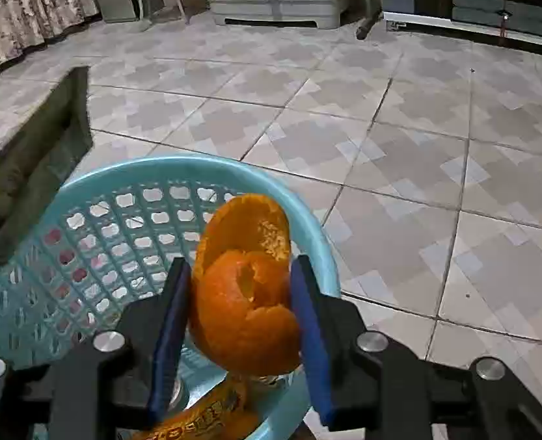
**Question:** Guess how far the surface at <267, 238> is from the lens. Answer in centimeters. Return JSON.
**Answer:** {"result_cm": 13}

**Question:** Between the surface at <262, 220> and the surface at <47, 372>, which is further from where the shot was taken? Return JSON.
**Answer:** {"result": "surface at <262, 220>"}

**Question:** Distance of the surface at <472, 20> from the lens? Answer in centimeters. Return JSON.
**Answer:** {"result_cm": 146}

**Question:** Identify whichever of the surface at <342, 119> and the surface at <359, 221> lies farther from the camera. Return JSON.
**Answer:** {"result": "surface at <342, 119>"}

